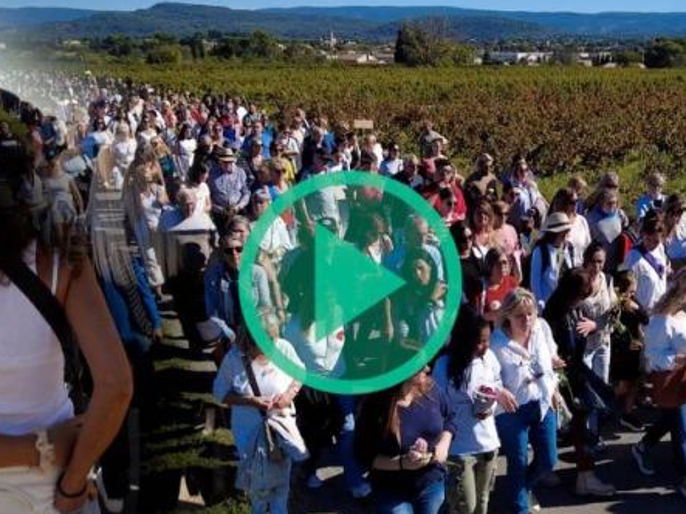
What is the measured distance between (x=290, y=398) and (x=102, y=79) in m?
17.2

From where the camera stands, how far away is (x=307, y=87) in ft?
155

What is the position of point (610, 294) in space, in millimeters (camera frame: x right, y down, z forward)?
(1818, 258, 5263)

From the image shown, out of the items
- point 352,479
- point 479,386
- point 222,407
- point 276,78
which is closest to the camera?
point 479,386

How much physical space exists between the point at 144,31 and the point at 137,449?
25.1ft

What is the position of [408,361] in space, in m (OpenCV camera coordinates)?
(0.31, 0.50, 3.70)

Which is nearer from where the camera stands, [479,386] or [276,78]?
[479,386]

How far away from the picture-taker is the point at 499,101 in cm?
4027

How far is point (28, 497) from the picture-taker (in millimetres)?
1858

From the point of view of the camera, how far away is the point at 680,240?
277 inches

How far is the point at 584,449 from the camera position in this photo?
16.0 feet

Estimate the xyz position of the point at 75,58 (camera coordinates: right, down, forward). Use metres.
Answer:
(-3.08, -2.28, 9.05)

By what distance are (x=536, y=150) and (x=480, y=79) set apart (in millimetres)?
35830

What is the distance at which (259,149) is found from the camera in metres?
12.1

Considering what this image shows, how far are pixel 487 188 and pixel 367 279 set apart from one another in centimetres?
293

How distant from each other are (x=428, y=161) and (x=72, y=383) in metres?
7.69

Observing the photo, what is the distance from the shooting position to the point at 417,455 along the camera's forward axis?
10.8ft

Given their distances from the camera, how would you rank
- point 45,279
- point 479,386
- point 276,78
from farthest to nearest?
point 276,78, point 479,386, point 45,279

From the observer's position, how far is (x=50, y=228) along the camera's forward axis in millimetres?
1856

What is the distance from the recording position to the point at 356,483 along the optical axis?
4.81 m

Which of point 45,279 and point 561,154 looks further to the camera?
point 561,154

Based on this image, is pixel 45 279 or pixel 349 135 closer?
pixel 45 279

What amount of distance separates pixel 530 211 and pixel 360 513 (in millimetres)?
4628
